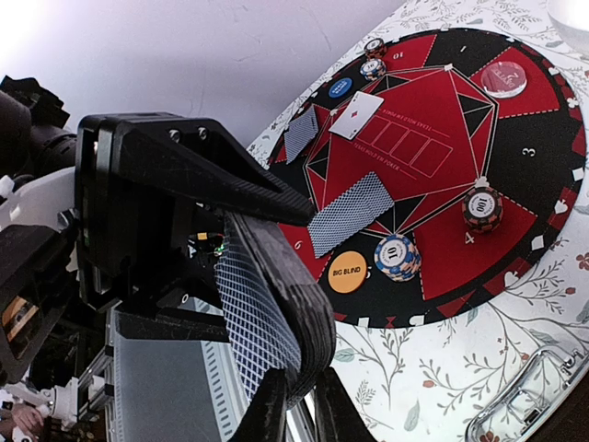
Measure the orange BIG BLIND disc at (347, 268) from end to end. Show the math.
Physical span ≈ 4.8 cm
Edges: (347, 251), (347, 293)
Span in the image = 293 − 251 = 42 px
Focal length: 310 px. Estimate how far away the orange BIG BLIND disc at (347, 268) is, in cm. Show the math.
Distance from the camera = focal length × physical span ÷ span in the image = 310 × 4.8 ÷ 42 = 35.4 cm
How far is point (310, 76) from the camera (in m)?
0.65
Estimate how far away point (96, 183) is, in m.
0.11
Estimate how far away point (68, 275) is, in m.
0.09
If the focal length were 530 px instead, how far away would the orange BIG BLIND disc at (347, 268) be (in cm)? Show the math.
Distance from the camera = focal length × physical span ÷ span in the image = 530 × 4.8 ÷ 42 = 60.6 cm
